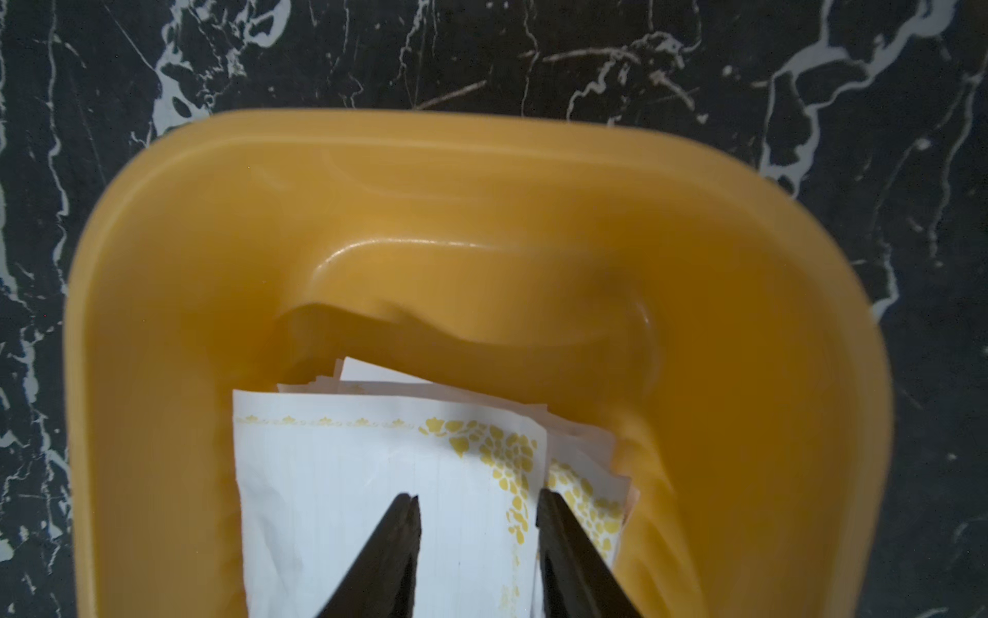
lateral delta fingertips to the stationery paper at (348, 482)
1.7 inches left
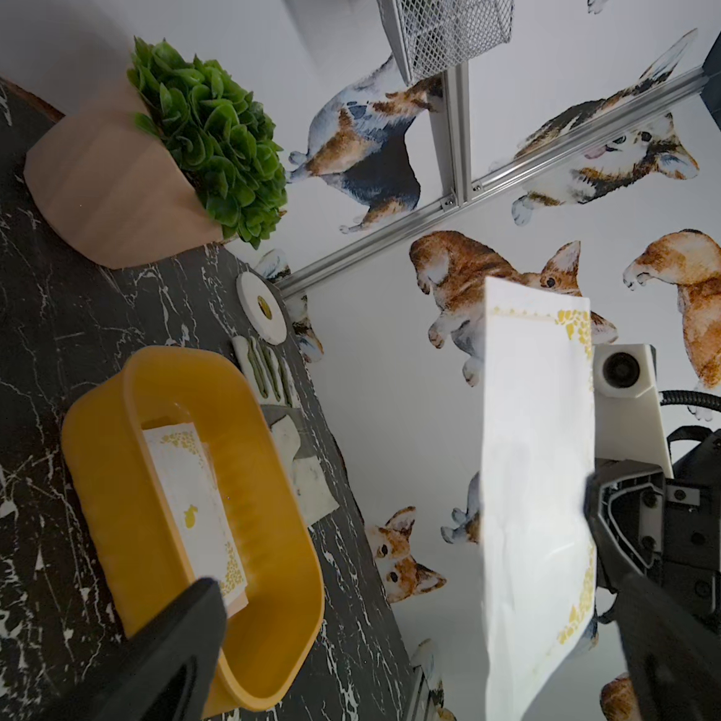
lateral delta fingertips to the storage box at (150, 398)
8.8 inches left
